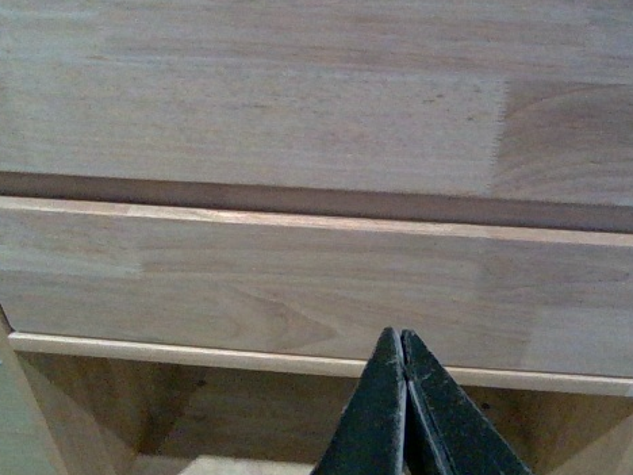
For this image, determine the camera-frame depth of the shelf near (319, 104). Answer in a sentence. The camera is 12.9 inches from the shelf near (319, 104).
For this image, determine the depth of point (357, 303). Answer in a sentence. The camera is 16.2 inches from point (357, 303).
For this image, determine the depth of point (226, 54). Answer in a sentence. The camera is 12.5 inches from point (226, 54).
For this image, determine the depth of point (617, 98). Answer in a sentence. The camera is 11.9 inches from point (617, 98).
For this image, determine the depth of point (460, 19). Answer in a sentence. The camera is 11.4 inches from point (460, 19).
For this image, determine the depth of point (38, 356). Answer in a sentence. The camera is 20.6 inches from point (38, 356).
